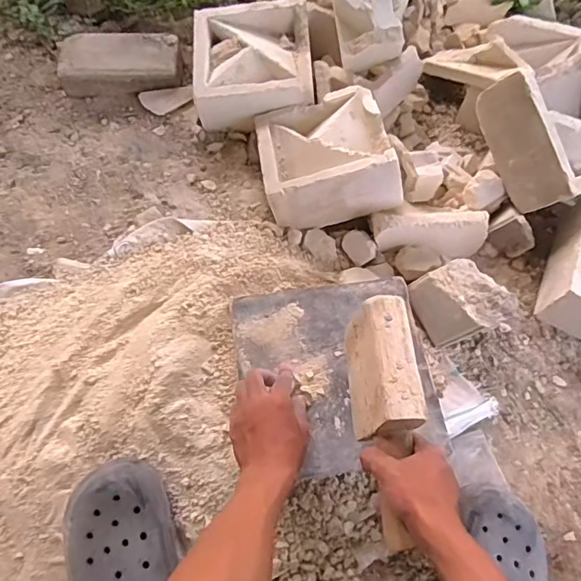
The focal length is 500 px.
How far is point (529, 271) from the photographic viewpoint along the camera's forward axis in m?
0.819

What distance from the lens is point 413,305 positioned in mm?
745

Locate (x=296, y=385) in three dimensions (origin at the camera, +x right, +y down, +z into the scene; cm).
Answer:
(0.7, 12.0, 63.3)

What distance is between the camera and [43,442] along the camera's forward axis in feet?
1.966

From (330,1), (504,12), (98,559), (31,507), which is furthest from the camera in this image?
(504,12)

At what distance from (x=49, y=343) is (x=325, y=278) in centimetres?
39.1

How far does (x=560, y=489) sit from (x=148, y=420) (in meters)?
0.538

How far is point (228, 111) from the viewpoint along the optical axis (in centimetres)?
84.1

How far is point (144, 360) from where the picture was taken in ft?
2.084

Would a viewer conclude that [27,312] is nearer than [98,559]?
No

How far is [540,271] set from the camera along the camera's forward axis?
814mm

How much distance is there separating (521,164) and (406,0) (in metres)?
0.437

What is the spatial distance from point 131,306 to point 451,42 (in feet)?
2.638

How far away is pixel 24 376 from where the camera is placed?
0.642 meters

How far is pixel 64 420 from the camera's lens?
2.003 feet

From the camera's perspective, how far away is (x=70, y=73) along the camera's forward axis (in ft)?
2.879

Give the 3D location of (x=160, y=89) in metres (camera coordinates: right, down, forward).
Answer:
(-0.236, -0.364, 0.910)

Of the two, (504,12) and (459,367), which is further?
(504,12)

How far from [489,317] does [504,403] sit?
13.9cm

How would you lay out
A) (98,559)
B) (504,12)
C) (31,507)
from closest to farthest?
(98,559), (31,507), (504,12)

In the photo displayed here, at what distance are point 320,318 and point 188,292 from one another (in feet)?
0.598

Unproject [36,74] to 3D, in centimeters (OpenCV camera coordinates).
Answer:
(-47.2, -40.2, 93.7)

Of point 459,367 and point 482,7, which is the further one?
point 482,7
